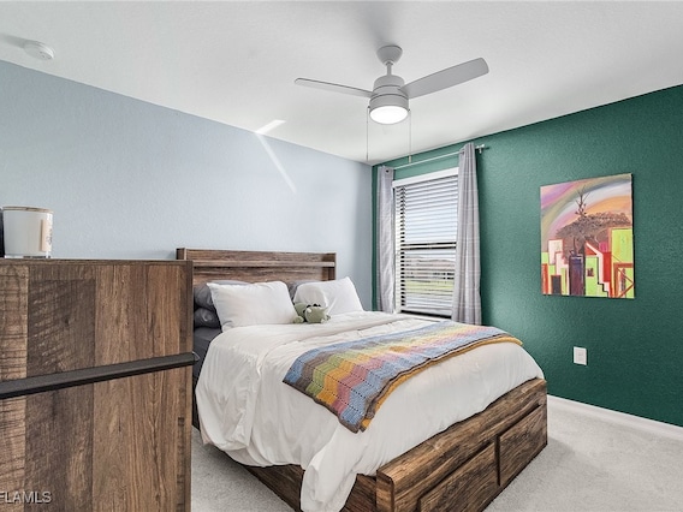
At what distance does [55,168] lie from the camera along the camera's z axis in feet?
9.30

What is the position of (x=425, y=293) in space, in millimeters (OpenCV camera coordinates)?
(991, 449, 4568)

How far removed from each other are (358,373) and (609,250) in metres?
2.52

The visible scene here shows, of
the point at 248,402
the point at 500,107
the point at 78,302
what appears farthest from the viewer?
the point at 500,107

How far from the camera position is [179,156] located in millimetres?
3439

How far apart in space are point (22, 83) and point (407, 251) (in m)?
3.79

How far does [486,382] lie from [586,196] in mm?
2044

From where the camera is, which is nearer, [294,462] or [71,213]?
[294,462]

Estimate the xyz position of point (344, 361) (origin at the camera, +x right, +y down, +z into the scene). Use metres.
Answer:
(0.02, 0.52, 1.92)

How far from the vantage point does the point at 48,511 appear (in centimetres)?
81

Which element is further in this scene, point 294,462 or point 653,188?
point 653,188

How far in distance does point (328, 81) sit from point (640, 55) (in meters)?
2.00

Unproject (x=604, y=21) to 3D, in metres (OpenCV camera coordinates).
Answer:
(1.42, -1.27, 2.05)

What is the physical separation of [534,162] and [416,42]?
1.89 meters

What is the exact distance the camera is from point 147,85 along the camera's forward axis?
2.93 metres

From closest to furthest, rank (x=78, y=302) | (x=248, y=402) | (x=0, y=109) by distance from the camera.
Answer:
(x=78, y=302) < (x=248, y=402) < (x=0, y=109)

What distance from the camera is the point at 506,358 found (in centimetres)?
238

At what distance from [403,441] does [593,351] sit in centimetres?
236

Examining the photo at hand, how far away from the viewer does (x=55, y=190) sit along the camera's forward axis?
2834mm

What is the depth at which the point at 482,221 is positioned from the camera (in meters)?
3.95

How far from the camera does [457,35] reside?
7.26 feet

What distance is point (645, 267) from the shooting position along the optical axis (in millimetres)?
2923

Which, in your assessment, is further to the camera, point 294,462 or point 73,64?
point 73,64
